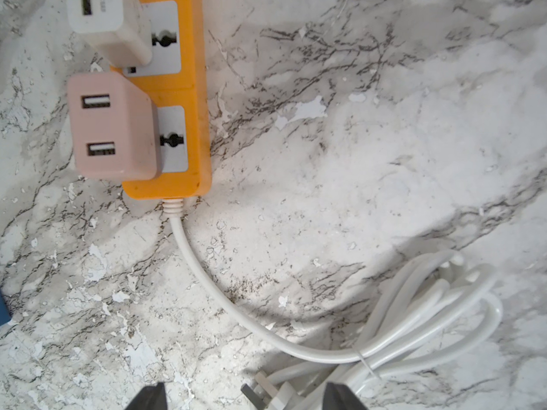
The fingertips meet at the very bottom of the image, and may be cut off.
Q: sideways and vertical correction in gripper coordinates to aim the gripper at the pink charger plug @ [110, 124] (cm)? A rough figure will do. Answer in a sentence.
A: Go 5 cm left and 7 cm up.
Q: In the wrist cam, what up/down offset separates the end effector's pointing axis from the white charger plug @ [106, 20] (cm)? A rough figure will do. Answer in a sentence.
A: I'd say 11 cm up.
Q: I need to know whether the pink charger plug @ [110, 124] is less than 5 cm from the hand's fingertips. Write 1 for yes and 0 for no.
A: 0
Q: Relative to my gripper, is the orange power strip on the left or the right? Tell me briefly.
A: left
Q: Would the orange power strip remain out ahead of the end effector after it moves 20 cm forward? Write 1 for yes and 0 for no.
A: 0
